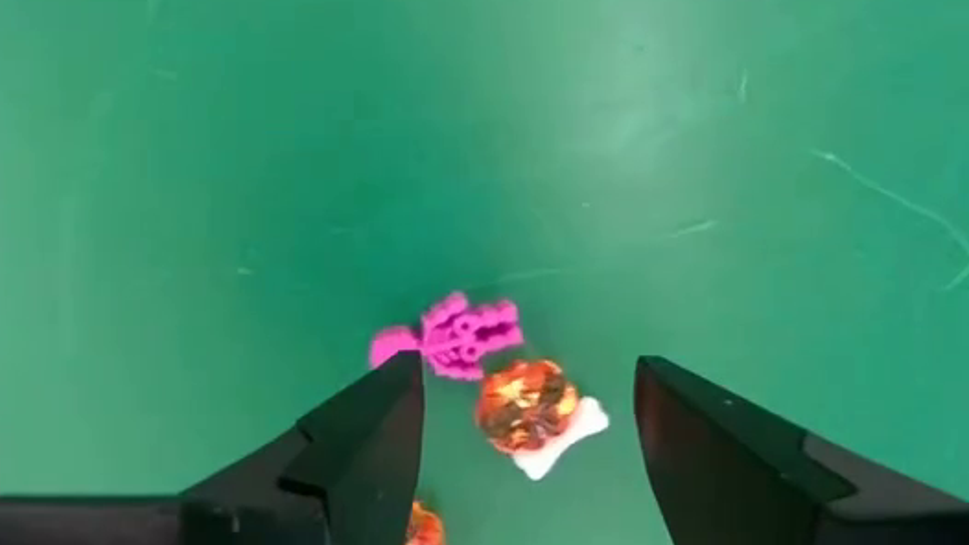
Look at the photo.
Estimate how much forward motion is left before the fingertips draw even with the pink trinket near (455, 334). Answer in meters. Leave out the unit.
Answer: 0.02
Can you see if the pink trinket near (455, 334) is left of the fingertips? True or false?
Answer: true
